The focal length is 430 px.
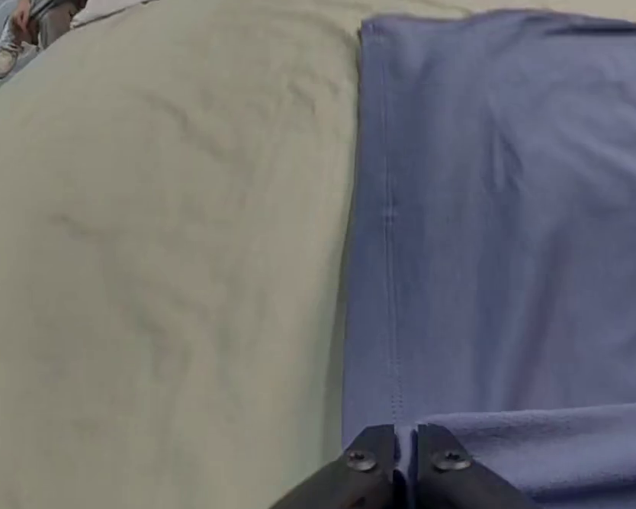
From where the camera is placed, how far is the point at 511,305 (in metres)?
0.162

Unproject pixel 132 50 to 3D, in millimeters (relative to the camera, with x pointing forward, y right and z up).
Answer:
(526, -266, 272)

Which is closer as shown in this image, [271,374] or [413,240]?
[271,374]

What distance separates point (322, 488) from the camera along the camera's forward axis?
0.081 meters

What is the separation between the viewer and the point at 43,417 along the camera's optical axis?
174 mm

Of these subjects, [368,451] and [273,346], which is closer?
[368,451]

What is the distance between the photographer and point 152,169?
0.290 metres

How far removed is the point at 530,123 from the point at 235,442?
0.783ft

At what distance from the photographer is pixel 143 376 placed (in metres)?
0.180

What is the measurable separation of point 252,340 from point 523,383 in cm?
11.0

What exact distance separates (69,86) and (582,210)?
602 mm

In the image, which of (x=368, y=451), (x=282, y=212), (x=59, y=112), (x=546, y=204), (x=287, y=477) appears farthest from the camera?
(x=59, y=112)

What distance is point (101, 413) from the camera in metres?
0.171

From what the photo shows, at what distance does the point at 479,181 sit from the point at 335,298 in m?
0.099

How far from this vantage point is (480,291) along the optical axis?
17.0 centimetres

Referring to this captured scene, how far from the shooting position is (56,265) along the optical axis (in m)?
0.246

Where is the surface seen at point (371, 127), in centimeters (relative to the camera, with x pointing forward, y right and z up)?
(26.2, 3.2, 7.9)

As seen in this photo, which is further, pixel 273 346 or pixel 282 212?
pixel 282 212

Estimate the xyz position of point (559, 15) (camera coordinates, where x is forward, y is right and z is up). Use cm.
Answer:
(34.5, 23.4, 24.5)

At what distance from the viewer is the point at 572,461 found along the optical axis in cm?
11.0

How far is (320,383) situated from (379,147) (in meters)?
0.146

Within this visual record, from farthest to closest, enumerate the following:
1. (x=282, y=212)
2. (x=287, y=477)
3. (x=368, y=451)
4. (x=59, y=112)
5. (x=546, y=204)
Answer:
(x=59, y=112) → (x=282, y=212) → (x=546, y=204) → (x=287, y=477) → (x=368, y=451)

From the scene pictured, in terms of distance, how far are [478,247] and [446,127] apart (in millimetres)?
96
